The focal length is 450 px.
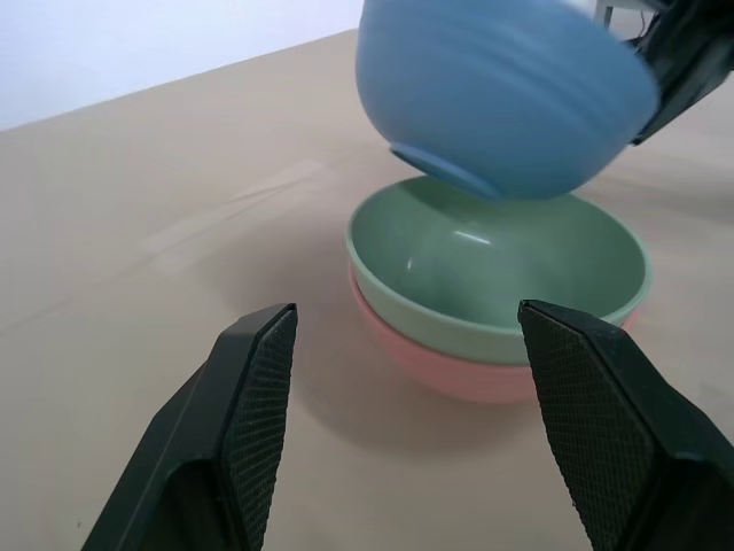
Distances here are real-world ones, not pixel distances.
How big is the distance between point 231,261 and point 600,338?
29.0 cm

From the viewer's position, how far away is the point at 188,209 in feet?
1.284

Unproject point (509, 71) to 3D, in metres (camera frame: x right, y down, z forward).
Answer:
(0.051, -0.073, 0.160)

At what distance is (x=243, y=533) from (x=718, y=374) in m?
0.245

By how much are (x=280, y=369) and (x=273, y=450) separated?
1.4 cm

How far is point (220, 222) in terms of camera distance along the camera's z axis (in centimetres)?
37.0

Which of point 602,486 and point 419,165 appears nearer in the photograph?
point 602,486

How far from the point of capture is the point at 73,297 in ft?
1.016

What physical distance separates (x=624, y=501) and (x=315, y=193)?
1.169 feet

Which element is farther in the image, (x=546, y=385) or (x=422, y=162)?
(x=422, y=162)

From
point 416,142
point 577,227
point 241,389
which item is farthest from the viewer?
point 577,227

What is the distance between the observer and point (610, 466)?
0.066 metres

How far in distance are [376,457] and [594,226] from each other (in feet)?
0.526

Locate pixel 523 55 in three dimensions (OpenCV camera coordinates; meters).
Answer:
(0.055, -0.078, 0.156)

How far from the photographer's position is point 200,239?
1.159 ft

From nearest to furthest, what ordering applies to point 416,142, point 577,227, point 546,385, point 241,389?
point 241,389 < point 546,385 < point 416,142 < point 577,227

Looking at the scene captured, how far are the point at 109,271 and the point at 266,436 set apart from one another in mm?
310

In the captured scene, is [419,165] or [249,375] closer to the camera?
[249,375]

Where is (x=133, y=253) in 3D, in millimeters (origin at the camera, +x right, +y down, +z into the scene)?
(-180, -19, 347)

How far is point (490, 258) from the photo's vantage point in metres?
0.269

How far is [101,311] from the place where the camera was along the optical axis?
0.970 feet

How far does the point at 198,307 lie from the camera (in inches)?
11.49

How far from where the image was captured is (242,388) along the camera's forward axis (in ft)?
0.217
